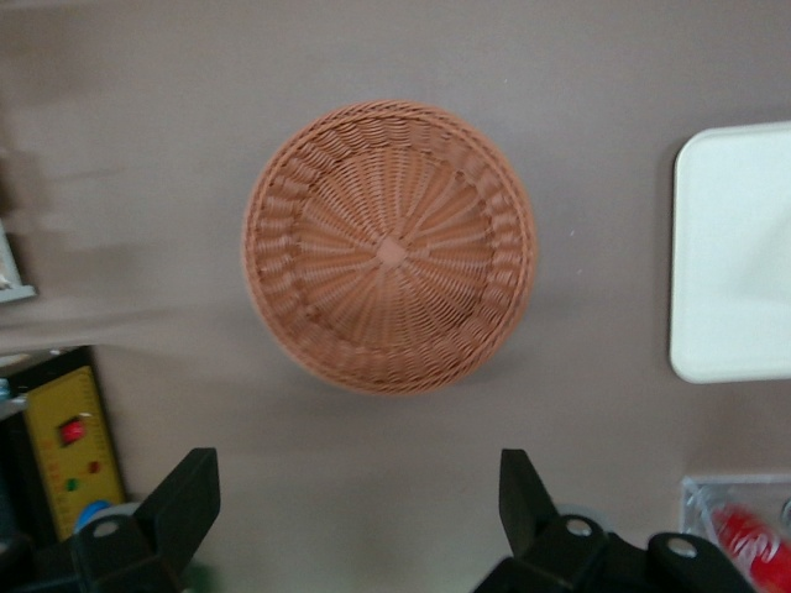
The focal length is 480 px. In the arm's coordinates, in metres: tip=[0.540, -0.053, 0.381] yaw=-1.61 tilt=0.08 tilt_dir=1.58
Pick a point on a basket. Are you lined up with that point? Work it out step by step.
Basket: at (389, 247)
Where the gripper would land: (412, 293)
Gap right in the image ≈ -0.024 m
Gap up in the image ≈ 0.050 m
Image right, in the arm's axes = (cos(yaw), sin(yaw)) = (cos(-1.61), sin(-1.61)) = (-0.039, -0.999)
Image up, in the arm's axes = (-sin(yaw), cos(yaw)) = (0.999, -0.039)
Move = gap right × image right + gap up × image up = -0.024 × (-0.039, -0.999) + 0.050 × (0.999, -0.039) = (0.051, 0.022) m
New position = tip + move = (0.540, -0.053) + (0.051, 0.022) = (0.591, -0.031) m
Length of the move = √(0.051² + 0.022²) = 0.056 m
Lined up (within 0.02 m)? 0.056 ≥ 0.02, so no
